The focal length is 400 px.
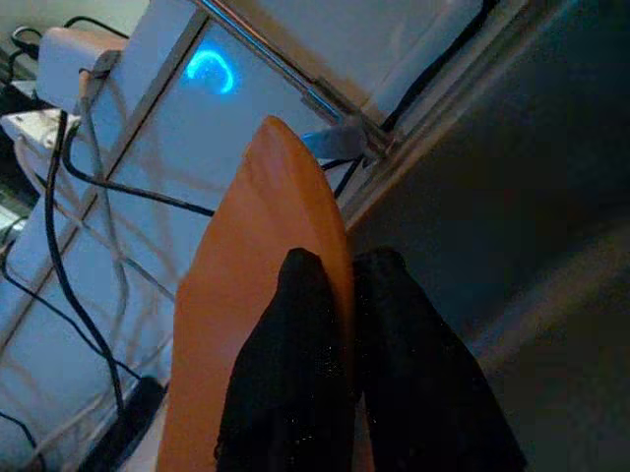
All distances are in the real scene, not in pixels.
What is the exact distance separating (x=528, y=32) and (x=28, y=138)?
461 millimetres

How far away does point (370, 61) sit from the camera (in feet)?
1.240

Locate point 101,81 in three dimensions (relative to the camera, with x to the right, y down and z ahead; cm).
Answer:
(-19.7, -14.0, 35.9)

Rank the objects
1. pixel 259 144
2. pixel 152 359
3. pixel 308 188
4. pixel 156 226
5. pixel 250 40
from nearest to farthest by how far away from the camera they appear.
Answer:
pixel 308 188, pixel 259 144, pixel 250 40, pixel 156 226, pixel 152 359

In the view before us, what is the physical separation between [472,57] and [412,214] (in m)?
0.140

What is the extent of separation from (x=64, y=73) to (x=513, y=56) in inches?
14.37

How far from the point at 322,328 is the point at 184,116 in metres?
0.380

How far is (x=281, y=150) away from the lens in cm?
12.1

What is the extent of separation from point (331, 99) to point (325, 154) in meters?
0.050

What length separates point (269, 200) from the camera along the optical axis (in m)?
0.140

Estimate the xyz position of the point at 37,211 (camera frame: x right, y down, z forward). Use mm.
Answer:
(-292, -22, 410)

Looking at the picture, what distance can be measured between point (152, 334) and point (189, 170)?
0.226m

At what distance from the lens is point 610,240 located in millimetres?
314

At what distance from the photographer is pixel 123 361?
51.0 centimetres

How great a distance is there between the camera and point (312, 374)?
61 mm

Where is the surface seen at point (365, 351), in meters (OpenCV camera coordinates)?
(0.010, 0.022, 0.073)

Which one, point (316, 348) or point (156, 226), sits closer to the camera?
point (316, 348)

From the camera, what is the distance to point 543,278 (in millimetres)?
339

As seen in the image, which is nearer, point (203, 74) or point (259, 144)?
point (259, 144)

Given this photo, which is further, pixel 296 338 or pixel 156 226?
pixel 156 226

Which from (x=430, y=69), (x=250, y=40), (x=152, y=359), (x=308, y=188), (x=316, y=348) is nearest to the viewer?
(x=316, y=348)

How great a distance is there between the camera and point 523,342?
0.340 meters

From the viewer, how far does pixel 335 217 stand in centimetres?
9.2
